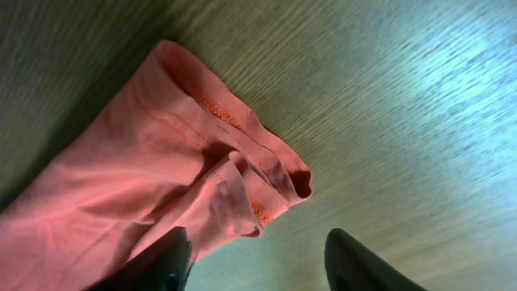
The gripper tips — how far from the cloth seen at 176,162? Tell me briefly.
About 8.3 centimetres.
